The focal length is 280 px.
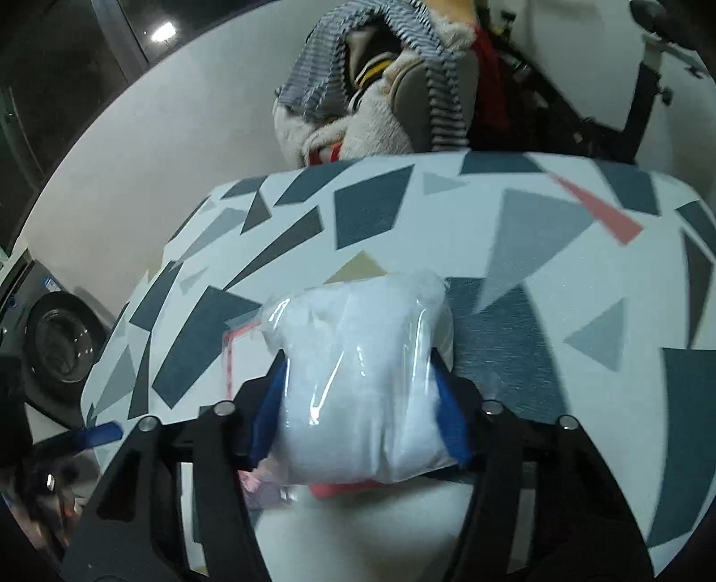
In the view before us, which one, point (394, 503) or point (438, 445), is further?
point (394, 503)

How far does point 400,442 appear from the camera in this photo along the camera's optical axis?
89 millimetres

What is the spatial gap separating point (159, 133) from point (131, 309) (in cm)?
73.7

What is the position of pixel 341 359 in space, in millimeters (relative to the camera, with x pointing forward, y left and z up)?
(106, 7, -29)

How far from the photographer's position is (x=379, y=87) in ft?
1.385

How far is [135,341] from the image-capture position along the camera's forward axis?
0.996ft

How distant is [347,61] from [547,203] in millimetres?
582

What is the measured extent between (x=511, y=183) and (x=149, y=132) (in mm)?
1099

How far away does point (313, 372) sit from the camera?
10.4 cm

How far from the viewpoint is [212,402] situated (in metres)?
0.197

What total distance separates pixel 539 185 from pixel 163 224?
47.29 inches

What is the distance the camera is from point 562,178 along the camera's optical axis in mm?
228

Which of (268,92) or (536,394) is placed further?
(268,92)

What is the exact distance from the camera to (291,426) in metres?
0.089

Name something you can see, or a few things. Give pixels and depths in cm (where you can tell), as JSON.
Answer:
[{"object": "washing machine", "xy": [58, 340]}, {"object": "patterned table", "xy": [558, 278], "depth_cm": 16.5}]

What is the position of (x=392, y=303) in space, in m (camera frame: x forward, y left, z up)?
(0.123, -0.015, -0.007)

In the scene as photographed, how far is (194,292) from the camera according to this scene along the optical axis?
0.315 metres

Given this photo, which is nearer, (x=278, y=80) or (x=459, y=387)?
(x=459, y=387)
